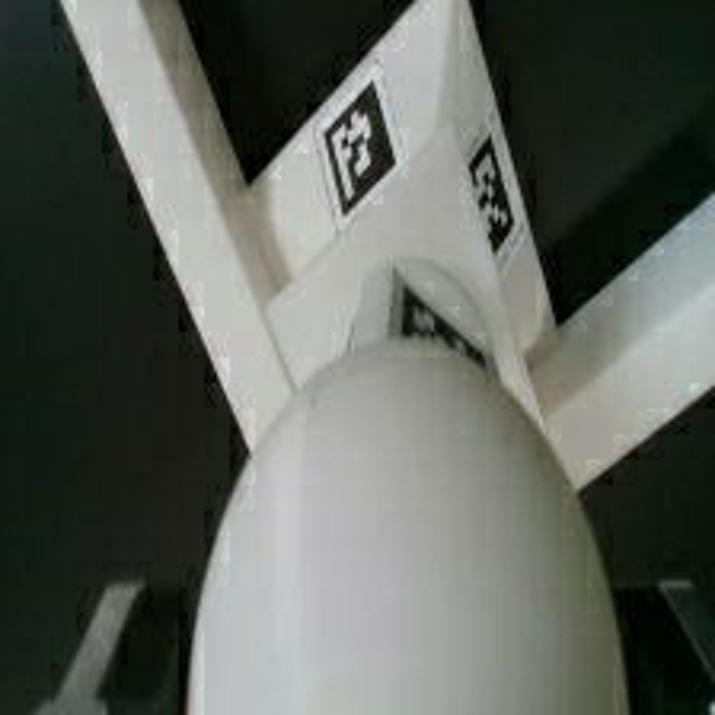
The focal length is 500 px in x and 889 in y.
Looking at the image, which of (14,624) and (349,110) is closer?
(349,110)

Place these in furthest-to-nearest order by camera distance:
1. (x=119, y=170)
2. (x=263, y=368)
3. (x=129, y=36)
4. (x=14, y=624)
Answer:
(x=14, y=624), (x=119, y=170), (x=263, y=368), (x=129, y=36)

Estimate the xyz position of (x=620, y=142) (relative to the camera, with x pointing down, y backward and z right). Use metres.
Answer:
(-0.042, -0.181, 0.092)

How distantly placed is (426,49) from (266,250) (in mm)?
68

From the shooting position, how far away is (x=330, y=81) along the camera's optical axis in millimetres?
181

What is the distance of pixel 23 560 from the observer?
233 millimetres

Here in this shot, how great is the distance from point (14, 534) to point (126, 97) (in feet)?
0.481

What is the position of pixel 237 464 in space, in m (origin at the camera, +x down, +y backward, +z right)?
(0.027, -0.217, -0.054)

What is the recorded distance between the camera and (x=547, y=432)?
0.172 m

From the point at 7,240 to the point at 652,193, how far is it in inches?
9.71

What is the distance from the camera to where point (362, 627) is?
52 mm

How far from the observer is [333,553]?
0.055 meters

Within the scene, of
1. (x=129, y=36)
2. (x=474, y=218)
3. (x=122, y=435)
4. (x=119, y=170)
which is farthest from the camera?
(x=122, y=435)

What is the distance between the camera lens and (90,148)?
7.51 inches

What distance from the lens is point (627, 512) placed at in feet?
0.699

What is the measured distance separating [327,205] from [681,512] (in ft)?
0.540

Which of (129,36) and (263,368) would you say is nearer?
(129,36)

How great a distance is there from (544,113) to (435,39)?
46 mm

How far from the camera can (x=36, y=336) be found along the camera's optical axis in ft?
0.684

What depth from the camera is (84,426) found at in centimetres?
21.6

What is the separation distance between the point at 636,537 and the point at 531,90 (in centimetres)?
11.8

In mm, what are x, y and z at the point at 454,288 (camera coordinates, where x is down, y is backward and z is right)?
(-9, -121, 22)

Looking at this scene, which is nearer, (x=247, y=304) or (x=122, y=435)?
(x=247, y=304)
